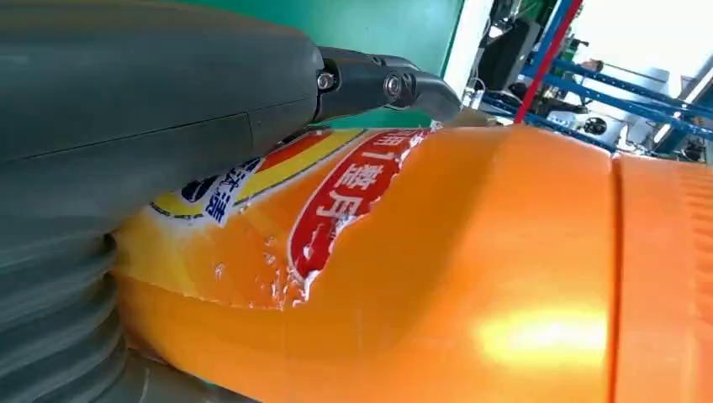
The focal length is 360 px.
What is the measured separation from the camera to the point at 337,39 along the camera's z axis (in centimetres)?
43.8

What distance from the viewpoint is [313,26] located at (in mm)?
389

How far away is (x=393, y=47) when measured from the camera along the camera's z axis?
1.873 ft
